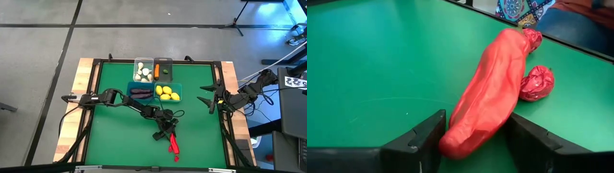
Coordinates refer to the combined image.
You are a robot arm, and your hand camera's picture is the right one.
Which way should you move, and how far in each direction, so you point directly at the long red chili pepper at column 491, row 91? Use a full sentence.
Getting the TCP in line with the long red chili pepper at column 491, row 91 takes 0.007 m to the right and 0.023 m up.
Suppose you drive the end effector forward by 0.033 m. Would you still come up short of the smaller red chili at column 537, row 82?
no
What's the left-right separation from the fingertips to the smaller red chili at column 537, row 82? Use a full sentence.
The sideways correction needed to align the end effector with the smaller red chili at column 537, row 82 is 0.046 m to the right.
